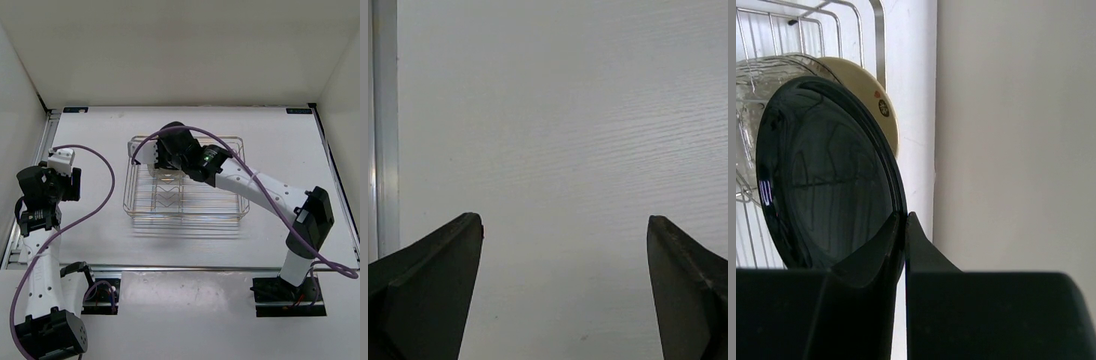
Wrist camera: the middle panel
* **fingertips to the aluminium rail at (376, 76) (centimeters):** 36.9
